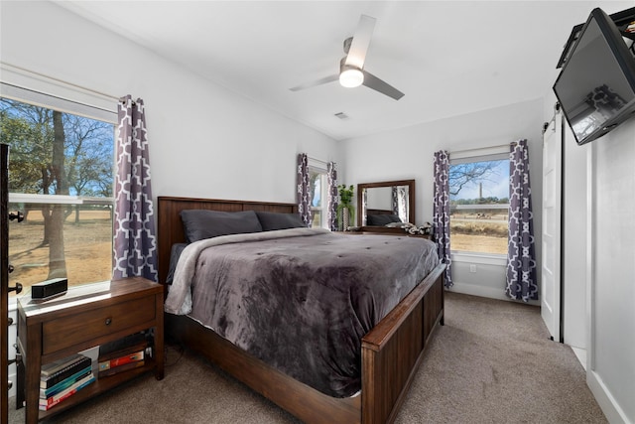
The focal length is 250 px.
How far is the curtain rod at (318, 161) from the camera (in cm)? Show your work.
Opposite edges: (307, 159), (326, 165)
Physical size ≈ 35.9 cm
Apparent size = √((326 − 307)² + (165 − 159)²) = 20 px
Distance from the camera = focal length × physical size ÷ apparent size = 250 × 35.9 ÷ 20 = 448.8 cm
